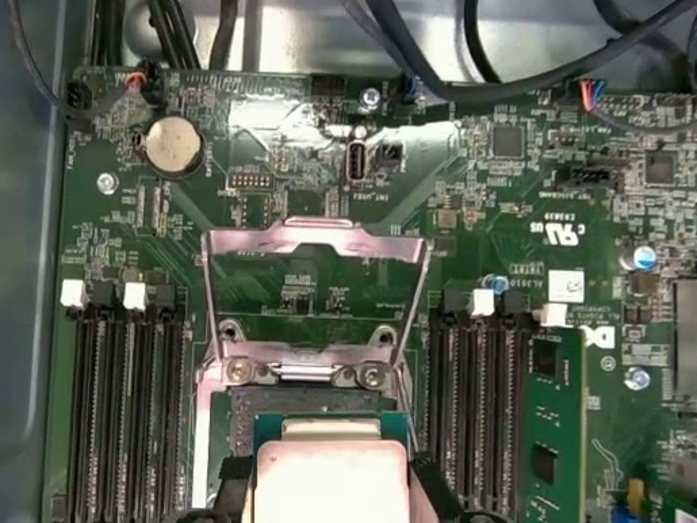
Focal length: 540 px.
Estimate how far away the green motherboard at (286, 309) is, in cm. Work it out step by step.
True size ≈ 21.8 cm
Edge pixels: (63, 306), (677, 315)
Apparent size = sqrt((677 - 63)^2 + (315 - 306)^2) = 614 px
Distance from the camera = focal length * true size / apparent size = 540 * 21.8 / 614 = 19.2 cm
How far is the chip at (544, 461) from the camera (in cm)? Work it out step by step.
True size ≈ 1.1 cm
Edge pixels: (544, 446), (544, 480)
Apparent size = 480 - 446 = 34 px
Distance from the camera = focal length * true size / apparent size = 540 * 1.1 / 34 = 17.5 cm
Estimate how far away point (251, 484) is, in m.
0.136
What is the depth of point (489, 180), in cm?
19.8
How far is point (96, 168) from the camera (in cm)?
19.4
